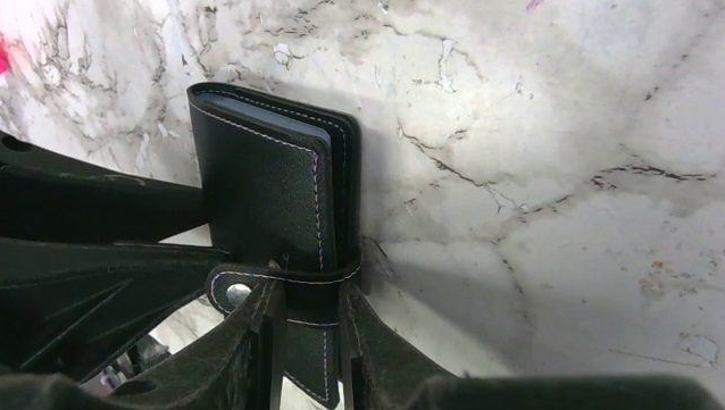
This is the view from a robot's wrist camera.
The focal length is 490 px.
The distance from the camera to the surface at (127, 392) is 6.7 cm.
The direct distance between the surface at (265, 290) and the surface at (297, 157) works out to 3.8 cm.
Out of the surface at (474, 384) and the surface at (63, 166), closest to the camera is the surface at (474, 384).
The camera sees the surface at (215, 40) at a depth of 17.5 cm.
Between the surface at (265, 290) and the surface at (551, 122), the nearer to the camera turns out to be the surface at (551, 122).
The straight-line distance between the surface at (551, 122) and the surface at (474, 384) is 8.4 cm.
